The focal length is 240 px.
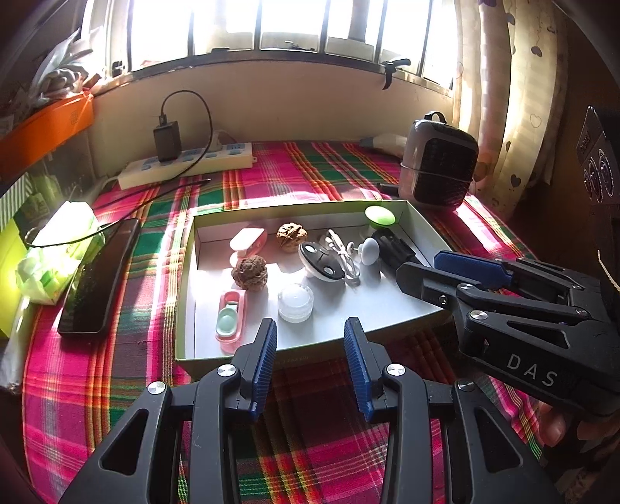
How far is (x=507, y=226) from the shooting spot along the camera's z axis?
0.35m

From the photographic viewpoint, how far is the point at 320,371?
0.15 metres

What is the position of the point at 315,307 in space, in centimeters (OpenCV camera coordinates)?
(0.4, 3.6, 19.2)

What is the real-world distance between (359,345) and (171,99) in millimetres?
534

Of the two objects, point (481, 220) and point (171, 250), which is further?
point (481, 220)

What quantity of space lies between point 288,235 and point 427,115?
0.926ft

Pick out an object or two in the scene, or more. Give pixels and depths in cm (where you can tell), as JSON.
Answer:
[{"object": "black phone", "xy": [101, 278]}, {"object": "black oval gadget", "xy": [322, 265], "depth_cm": 19.7}, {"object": "green tissue pack", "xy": [58, 251]}, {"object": "shallow white box", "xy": [185, 278], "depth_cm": 16.4}, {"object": "white cable", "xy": [343, 251]}, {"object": "white knob", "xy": [368, 250], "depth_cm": 21.8}]

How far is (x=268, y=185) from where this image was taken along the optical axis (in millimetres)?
326

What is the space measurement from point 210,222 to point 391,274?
0.18m

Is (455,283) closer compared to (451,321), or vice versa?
(455,283)

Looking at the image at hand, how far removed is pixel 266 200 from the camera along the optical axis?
298mm

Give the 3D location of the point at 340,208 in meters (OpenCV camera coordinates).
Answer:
(0.033, -0.059, 0.249)

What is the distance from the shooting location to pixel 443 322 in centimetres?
18.2

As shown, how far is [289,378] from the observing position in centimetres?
14.9

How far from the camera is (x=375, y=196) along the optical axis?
33.1 cm

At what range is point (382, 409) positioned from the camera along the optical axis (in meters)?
0.06

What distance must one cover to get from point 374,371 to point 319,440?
87 mm

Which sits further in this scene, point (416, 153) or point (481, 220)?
point (481, 220)
